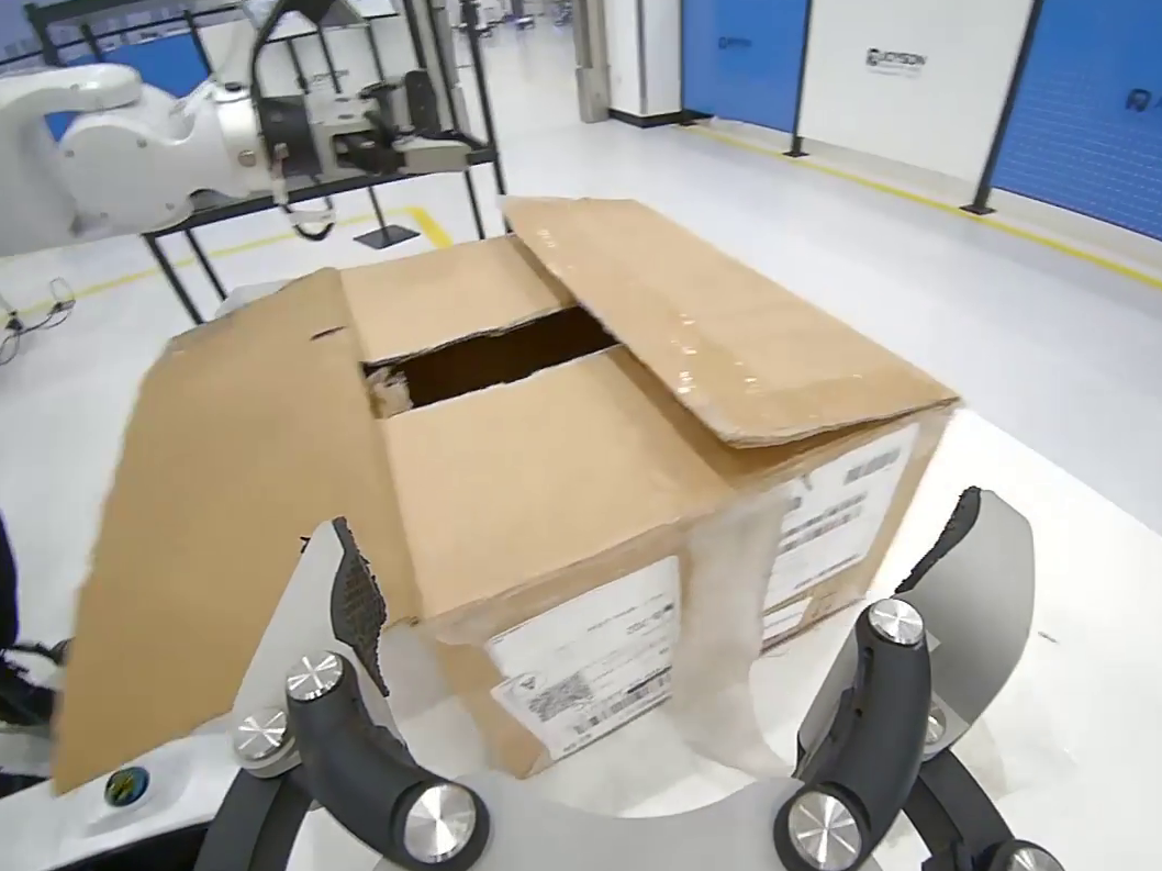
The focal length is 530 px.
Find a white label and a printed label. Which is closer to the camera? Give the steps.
White label: at (591, 663), depth ~ 21.7 cm
Printed label: at (777, 623), depth ~ 29.6 cm
Depths: 21.7 < 29.6
Closer: white label
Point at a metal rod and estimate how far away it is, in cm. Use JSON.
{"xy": [976, 204], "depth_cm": 263.7}
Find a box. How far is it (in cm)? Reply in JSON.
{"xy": [591, 449], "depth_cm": 20.5}
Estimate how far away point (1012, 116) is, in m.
2.33
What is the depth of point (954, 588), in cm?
8.3
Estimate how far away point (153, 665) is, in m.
0.17
